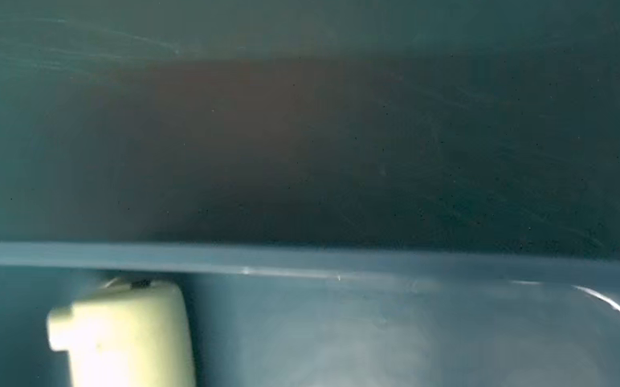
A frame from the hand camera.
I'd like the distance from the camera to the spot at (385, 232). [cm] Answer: 18.2cm
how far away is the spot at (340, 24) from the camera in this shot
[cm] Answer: 18.5cm
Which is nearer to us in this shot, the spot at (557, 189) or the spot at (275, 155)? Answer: The spot at (557, 189)
